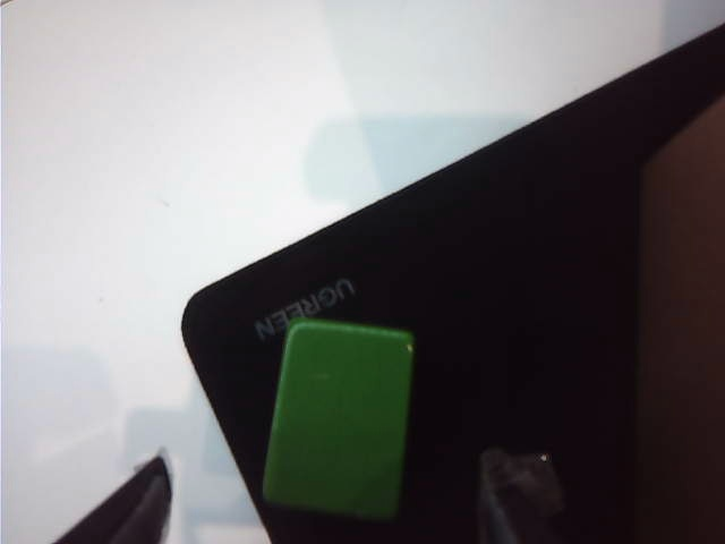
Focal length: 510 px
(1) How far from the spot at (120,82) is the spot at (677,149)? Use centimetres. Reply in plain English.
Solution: That's roughly 19.4 cm.
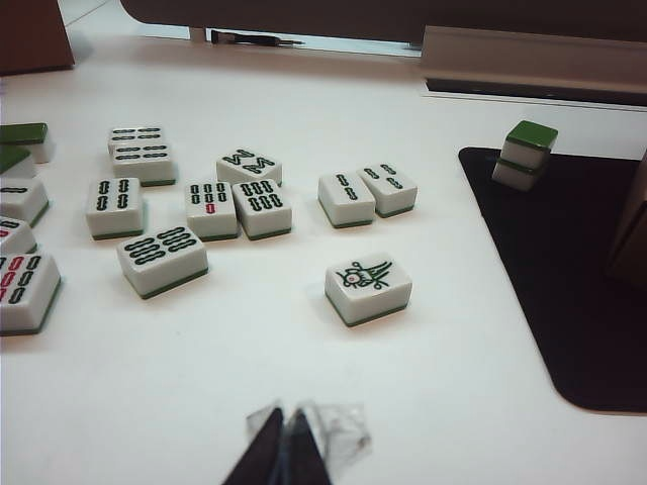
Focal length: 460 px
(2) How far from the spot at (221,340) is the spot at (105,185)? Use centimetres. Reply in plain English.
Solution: That's roughly 15.5 cm.
